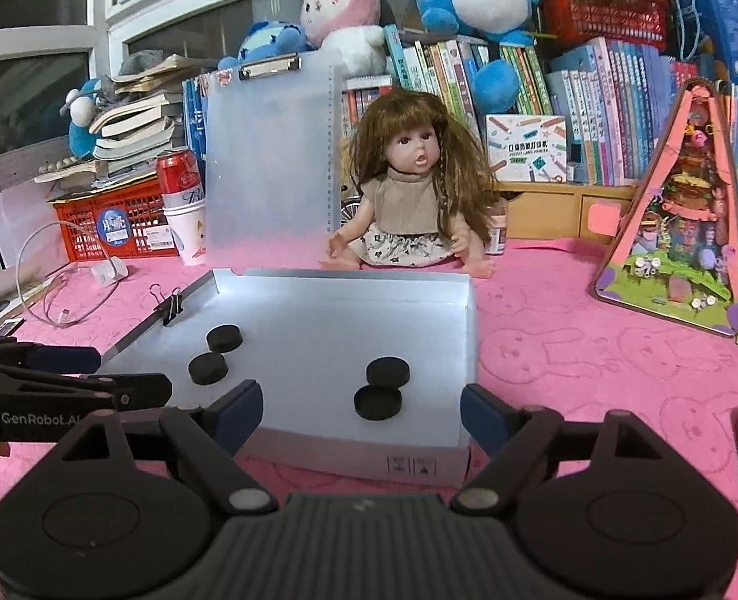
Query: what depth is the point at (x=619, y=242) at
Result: 33.9 centimetres
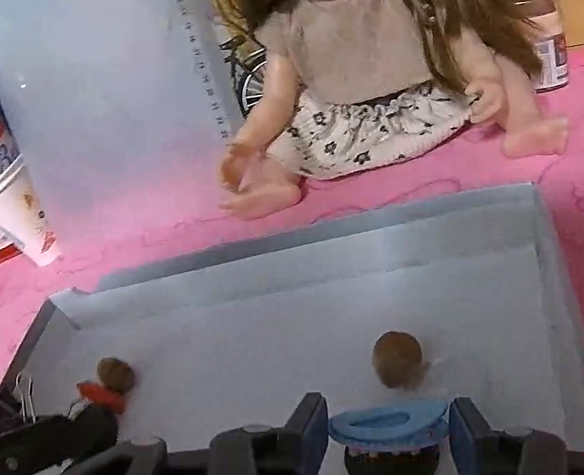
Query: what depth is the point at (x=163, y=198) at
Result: 39.2 centimetres
